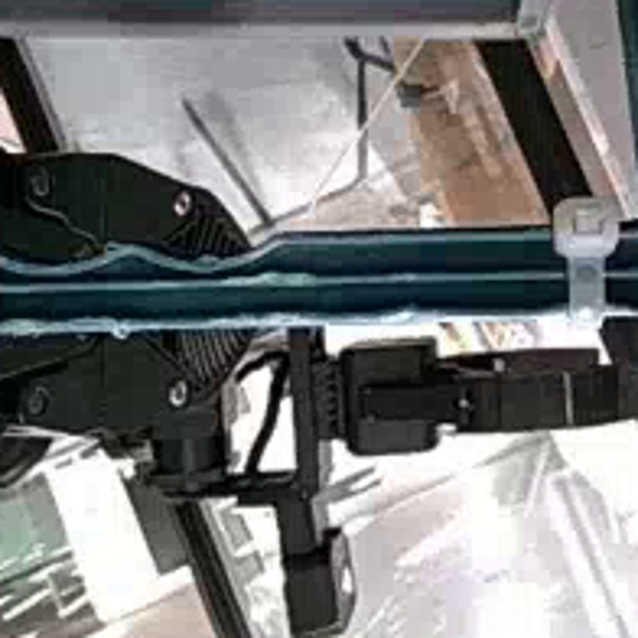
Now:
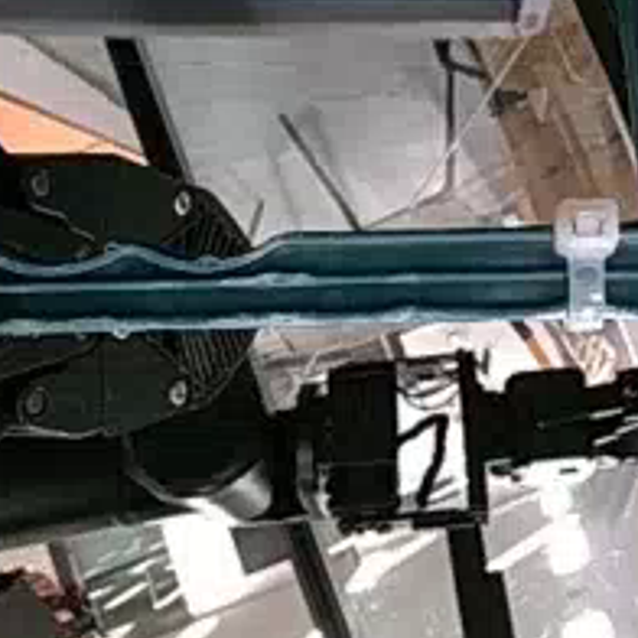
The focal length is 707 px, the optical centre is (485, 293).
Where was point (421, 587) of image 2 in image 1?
hidden
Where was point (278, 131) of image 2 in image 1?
[182, 120]
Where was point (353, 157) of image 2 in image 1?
[261, 148]
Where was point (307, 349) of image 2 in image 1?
hidden
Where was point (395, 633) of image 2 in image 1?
hidden
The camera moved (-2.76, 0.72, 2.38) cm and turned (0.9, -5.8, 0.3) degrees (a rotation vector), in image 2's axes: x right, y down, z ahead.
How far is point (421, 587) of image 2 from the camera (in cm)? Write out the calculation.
Same point in image 1: hidden, so can't triangulate
Estimated depth: about 68.8 cm
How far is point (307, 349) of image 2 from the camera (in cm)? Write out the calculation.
Same point in image 1: hidden, so can't triangulate
Estimated depth: about 72.4 cm
